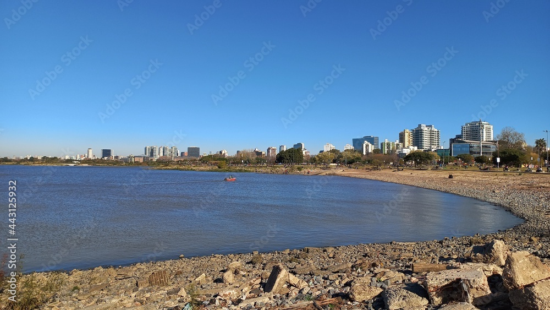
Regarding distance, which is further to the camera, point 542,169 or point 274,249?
point 542,169

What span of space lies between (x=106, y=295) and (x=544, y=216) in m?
23.9

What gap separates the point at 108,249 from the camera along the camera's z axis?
15367 mm

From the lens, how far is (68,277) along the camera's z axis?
432 inches

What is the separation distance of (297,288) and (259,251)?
6.93 m

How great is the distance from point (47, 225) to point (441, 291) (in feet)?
72.7

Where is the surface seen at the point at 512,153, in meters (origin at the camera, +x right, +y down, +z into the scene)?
(46.75, -0.32, 69.88)

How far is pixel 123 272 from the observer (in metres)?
11.2

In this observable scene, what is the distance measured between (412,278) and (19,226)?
21682 mm

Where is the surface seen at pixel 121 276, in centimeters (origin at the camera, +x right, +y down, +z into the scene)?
(-464, 368, 1077)

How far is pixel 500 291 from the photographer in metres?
5.75

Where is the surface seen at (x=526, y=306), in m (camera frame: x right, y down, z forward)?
(3.48, 2.10, 4.93)

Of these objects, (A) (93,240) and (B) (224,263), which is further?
(A) (93,240)

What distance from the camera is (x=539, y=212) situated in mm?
23188

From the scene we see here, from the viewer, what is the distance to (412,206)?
3030 centimetres

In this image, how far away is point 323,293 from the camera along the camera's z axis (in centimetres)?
725

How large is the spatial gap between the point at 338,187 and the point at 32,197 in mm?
38389

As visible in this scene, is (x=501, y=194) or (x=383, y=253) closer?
(x=383, y=253)

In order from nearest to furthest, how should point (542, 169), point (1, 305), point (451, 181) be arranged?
point (1, 305), point (451, 181), point (542, 169)

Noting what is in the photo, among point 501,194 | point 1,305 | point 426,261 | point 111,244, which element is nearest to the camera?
point 1,305

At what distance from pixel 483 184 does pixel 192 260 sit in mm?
44879

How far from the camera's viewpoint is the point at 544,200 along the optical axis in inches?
1116

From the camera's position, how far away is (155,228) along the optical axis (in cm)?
2000
